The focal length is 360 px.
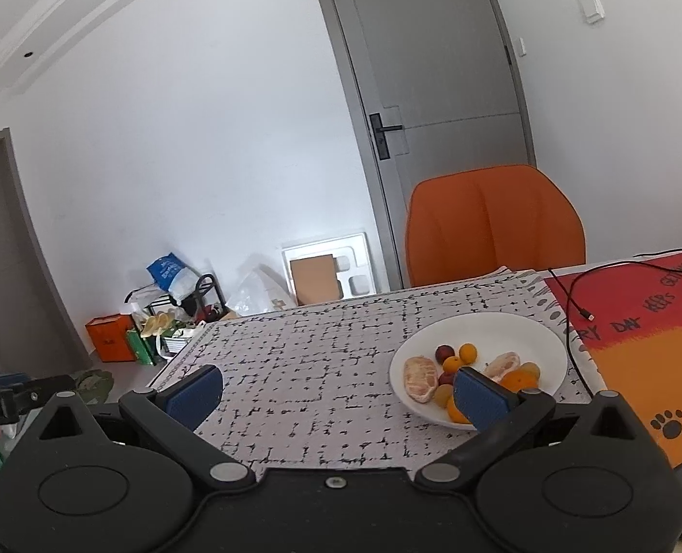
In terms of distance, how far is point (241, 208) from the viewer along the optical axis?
6.319 ft

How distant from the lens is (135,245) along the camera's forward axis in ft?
6.88

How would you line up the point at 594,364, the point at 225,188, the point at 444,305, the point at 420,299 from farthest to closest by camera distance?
1. the point at 225,188
2. the point at 420,299
3. the point at 444,305
4. the point at 594,364

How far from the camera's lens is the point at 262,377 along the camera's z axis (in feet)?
1.65

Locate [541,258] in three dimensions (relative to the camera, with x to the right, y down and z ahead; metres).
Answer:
(0.505, -0.047, 0.813)

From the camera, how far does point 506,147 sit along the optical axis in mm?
1594

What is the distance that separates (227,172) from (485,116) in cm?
137.9

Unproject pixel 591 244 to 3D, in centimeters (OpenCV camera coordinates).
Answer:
(99.4, -13.2, 117.8)

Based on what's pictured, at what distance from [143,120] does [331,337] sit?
196.1cm

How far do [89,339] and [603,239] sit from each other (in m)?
3.33

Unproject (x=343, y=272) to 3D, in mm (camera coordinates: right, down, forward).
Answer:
(14, -21, 1940)

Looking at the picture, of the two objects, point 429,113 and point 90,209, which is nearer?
point 429,113

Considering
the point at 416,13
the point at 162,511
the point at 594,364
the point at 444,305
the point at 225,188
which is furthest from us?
the point at 225,188

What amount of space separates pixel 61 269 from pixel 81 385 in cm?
90.6

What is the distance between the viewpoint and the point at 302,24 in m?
1.49

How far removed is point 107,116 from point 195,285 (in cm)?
126.2

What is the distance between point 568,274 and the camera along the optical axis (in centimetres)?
56.4

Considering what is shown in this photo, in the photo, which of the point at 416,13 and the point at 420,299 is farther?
the point at 416,13

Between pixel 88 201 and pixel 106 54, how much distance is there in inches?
39.74

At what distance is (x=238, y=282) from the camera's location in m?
2.10

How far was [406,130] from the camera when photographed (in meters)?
1.64

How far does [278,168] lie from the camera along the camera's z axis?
1.81m

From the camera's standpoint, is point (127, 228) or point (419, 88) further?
point (127, 228)
